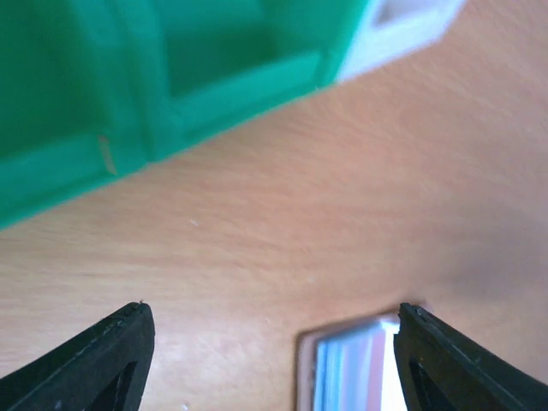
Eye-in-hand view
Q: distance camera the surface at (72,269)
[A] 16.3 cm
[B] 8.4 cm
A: [A]
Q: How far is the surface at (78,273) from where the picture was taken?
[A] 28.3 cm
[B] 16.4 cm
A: [B]
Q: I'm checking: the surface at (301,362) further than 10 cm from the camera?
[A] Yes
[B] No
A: [A]
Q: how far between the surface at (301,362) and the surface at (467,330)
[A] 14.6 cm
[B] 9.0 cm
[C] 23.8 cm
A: [C]
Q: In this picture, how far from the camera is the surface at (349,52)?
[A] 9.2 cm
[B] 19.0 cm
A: [B]
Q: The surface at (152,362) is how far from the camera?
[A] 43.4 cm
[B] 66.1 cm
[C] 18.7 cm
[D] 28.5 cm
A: [C]
